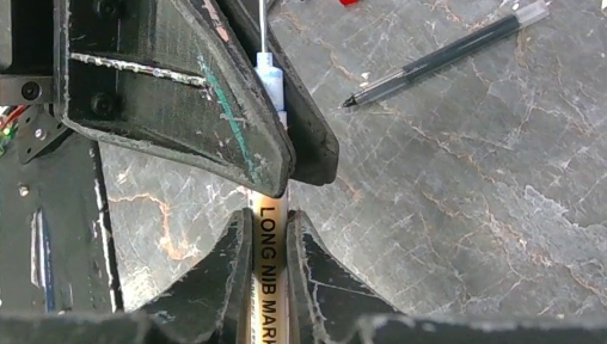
Query: Give the depth of the surface at (502, 217) relative to the camera. (in cm) Digits only.
Result: 24.5
Query: Give the depth of the surface at (149, 4) relative to the camera. (in cm) Digits only.
Result: 14.9
Query: Give the depth of the surface at (362, 312) relative to the camera. (in cm) Digits only.
Result: 8.0
Query: Give the depth of the surface at (127, 30) relative to the camera. (in cm) Digits only.
Result: 15.7
